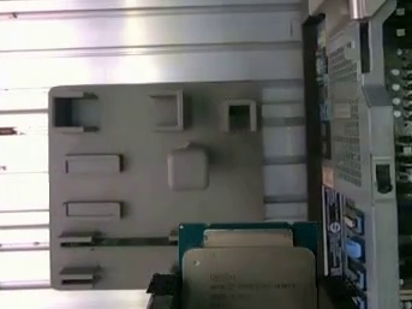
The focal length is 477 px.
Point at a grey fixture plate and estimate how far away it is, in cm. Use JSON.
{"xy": [158, 178], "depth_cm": 48.4}
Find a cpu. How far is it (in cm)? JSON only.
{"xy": [246, 306], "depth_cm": 14.5}
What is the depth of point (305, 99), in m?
0.48
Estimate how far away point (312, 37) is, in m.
0.47
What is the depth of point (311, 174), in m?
0.47
